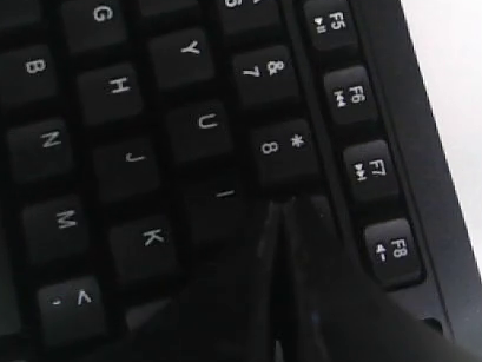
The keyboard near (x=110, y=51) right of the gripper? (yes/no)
No.
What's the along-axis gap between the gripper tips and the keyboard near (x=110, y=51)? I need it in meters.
Approximately 0.040 m.
